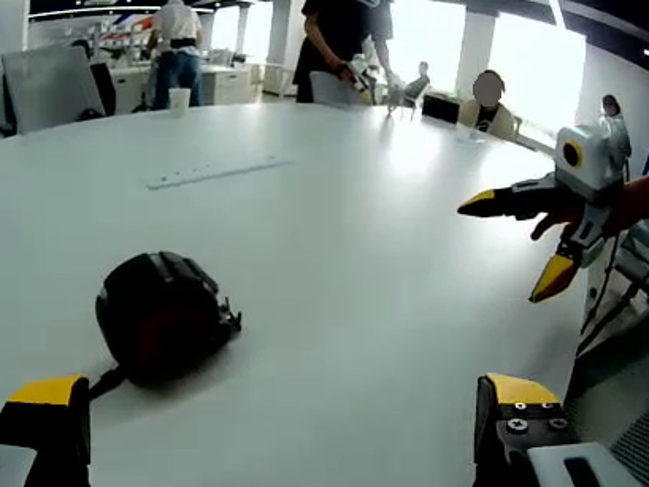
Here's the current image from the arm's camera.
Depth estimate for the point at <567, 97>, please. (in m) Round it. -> 3.7
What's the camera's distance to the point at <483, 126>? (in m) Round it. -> 2.0
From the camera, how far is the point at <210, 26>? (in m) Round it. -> 5.1
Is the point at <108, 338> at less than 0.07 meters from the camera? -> no
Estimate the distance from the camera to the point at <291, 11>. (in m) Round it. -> 4.9
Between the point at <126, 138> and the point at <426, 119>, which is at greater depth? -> point at <426, 119>
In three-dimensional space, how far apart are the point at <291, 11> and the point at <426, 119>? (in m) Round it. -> 4.9
